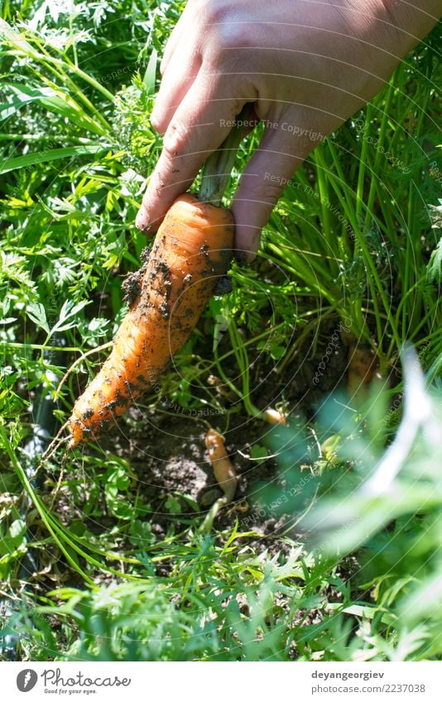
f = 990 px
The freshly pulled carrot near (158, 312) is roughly 1.4 inches across.
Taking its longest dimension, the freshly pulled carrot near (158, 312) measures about 5.3 inches.
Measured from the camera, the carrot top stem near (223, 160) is 17.7 inches away.
